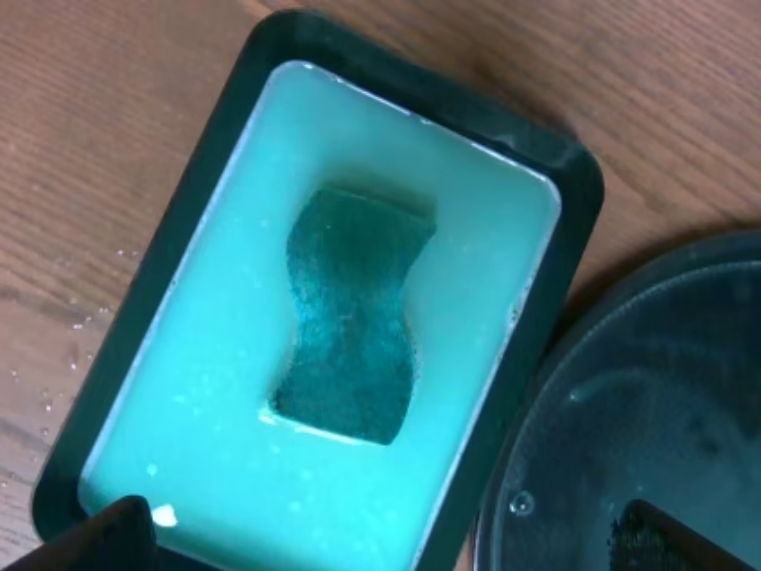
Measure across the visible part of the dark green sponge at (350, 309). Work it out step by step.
Physical size ≈ 11.4 cm
Opposite edges: (334, 431), (366, 196)
Apparent size = √((366 - 334)² + (431 - 196)²) = 237 px
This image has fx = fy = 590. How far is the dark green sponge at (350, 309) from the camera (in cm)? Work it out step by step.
Depth = focal length · physical size / apparent size = 590 · 11.4 / 237 = 28.4 cm
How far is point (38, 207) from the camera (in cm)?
29.0
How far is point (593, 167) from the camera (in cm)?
30.2
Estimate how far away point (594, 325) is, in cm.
31.3
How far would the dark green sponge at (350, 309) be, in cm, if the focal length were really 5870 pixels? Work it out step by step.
Depth = focal length · physical size / apparent size = 5870 · 11.4 / 237 = 282.4 cm
